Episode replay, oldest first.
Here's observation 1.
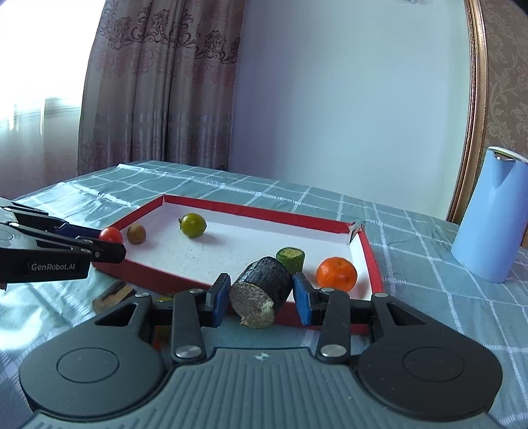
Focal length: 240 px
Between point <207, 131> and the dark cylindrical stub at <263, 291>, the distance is 51.9 inches.
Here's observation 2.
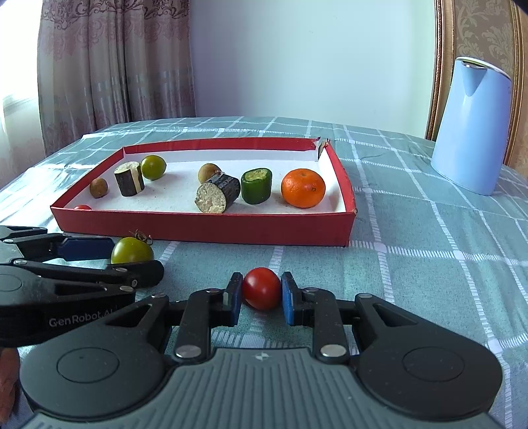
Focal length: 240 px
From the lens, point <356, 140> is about 18.4 inches away.
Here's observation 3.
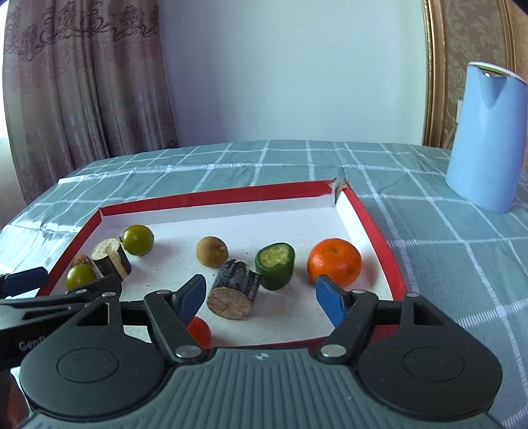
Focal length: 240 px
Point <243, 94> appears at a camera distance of 40.2 inches.
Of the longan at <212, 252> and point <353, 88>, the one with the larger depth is point <353, 88>.
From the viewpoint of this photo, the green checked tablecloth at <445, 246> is 8.5 inches away.
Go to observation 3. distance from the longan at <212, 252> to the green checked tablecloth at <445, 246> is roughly 9.7 inches
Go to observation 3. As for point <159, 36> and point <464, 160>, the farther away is point <159, 36>.
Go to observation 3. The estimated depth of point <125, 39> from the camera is 31.7 inches.
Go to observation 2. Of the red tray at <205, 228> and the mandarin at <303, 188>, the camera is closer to the red tray.
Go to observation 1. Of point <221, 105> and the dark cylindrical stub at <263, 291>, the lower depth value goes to the dark cylindrical stub at <263, 291>.
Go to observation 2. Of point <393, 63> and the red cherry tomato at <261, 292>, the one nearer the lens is the red cherry tomato at <261, 292>.
